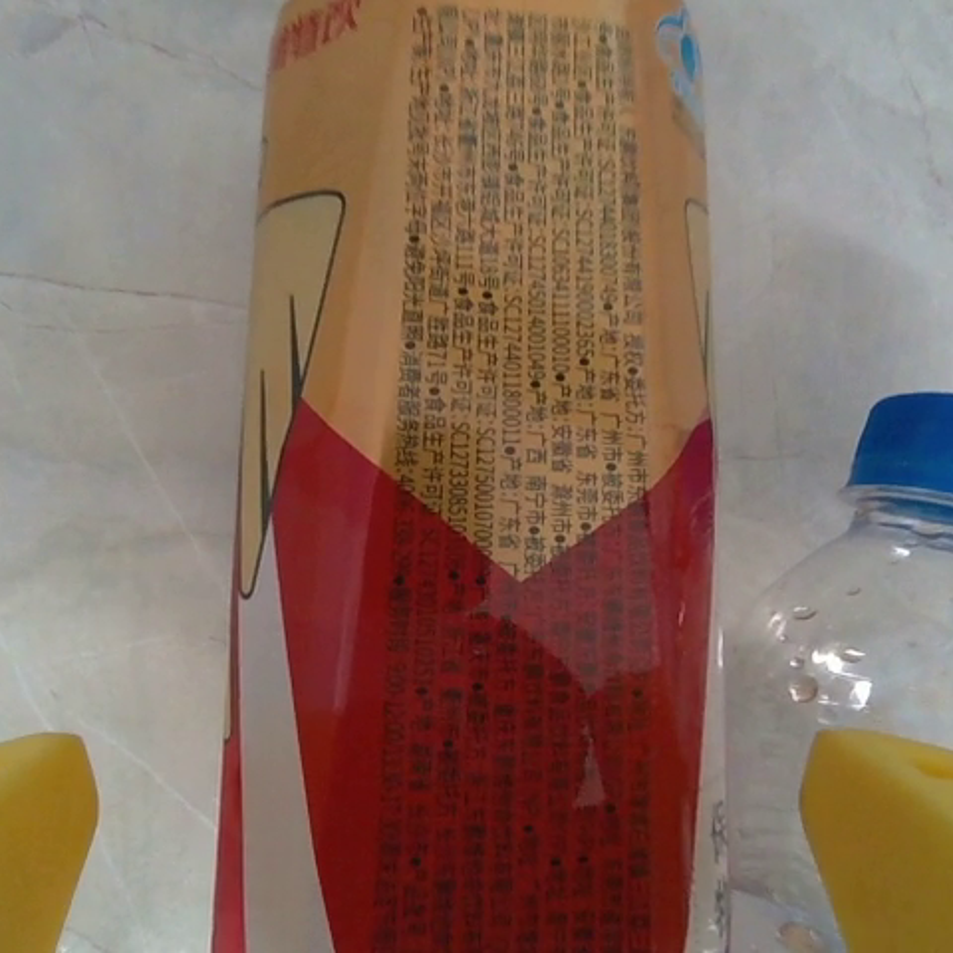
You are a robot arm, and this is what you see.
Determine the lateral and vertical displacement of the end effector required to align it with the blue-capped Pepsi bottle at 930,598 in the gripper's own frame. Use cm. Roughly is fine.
Right: 7 cm, up: 0 cm.
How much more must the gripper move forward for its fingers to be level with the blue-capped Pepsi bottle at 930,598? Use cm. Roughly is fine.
Around 3 cm.
